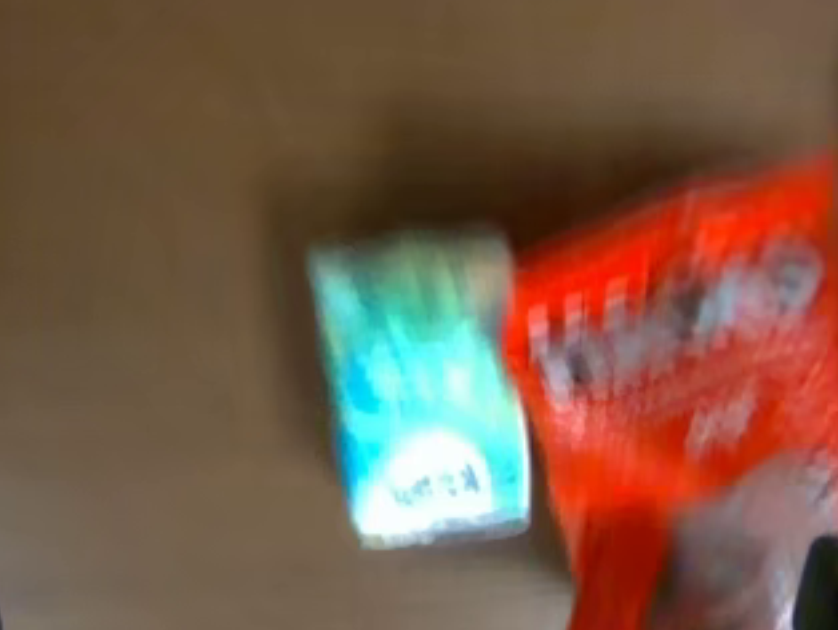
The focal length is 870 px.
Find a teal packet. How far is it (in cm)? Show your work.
Position in the image: (409, 292)
Opposite edges: (331, 398), (509, 380)
Span in pixels = √((509 - 331)² + (398 - 380)²) = 179 px
True span ≈ 4.5 cm
Depth = focal length × true span / span in pixels = 870 × 4.5 / 179 = 21.9 cm
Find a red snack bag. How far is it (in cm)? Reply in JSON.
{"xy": [681, 332], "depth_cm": 21.8}
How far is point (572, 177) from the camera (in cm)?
24.0
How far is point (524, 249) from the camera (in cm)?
24.4
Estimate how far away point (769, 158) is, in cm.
24.3
